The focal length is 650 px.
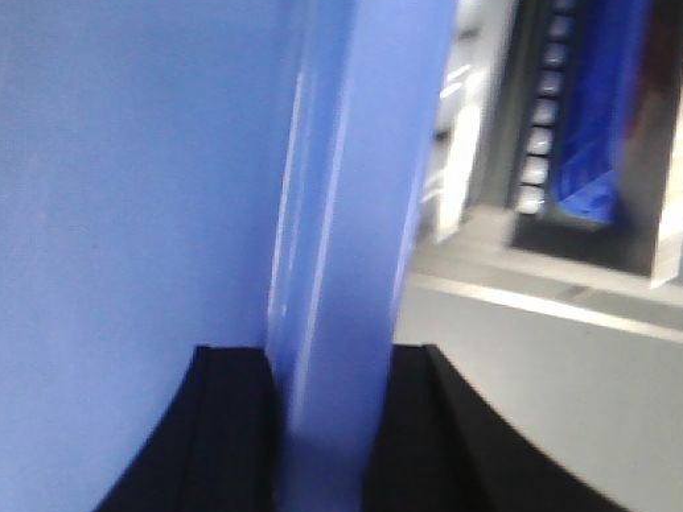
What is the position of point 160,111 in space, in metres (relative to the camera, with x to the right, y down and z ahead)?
(-0.049, -0.039, 0.171)

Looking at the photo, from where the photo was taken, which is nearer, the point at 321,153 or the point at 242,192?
the point at 321,153

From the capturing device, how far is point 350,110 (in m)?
0.087

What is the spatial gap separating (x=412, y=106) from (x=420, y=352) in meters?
0.040

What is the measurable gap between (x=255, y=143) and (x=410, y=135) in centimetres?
9.2

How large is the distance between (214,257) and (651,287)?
18.3cm

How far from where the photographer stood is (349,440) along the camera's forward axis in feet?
0.294

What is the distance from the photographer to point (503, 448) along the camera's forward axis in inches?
3.12

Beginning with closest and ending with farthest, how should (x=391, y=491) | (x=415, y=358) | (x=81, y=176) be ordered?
(x=391, y=491)
(x=415, y=358)
(x=81, y=176)

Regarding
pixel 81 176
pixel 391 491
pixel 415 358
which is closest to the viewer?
pixel 391 491

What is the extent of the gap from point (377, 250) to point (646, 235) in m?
0.192

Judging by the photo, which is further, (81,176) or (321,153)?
(81,176)

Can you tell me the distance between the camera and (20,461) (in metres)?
0.173

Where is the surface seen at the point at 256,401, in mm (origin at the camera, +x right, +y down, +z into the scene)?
(-12, 20, 91)

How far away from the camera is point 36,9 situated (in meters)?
0.164

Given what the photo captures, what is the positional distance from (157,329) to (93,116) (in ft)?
0.194

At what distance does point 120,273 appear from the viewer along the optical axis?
0.170m

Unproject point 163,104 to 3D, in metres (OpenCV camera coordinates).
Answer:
(-0.048, -0.041, 0.171)

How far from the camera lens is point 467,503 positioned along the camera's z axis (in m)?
0.076

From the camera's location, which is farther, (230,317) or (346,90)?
(230,317)

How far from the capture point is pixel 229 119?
0.173 meters

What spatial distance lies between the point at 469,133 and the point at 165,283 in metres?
0.147

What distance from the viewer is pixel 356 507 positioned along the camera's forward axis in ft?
0.291
